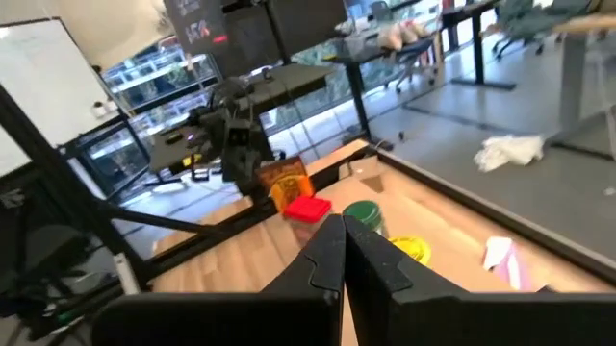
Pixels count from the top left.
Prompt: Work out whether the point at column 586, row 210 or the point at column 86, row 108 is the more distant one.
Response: The farther one is the point at column 86, row 108.

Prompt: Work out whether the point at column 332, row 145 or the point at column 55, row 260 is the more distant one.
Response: The farther one is the point at column 332, row 145.

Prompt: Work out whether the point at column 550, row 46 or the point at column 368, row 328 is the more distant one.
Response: The farther one is the point at column 550, row 46.

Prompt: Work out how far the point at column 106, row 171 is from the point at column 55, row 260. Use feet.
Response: The distance is about 6.3 ft.

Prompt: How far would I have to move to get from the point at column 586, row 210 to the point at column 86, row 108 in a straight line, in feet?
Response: Somewhere around 12.3 ft.

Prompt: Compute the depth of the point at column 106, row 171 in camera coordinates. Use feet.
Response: It's about 10.7 ft away.

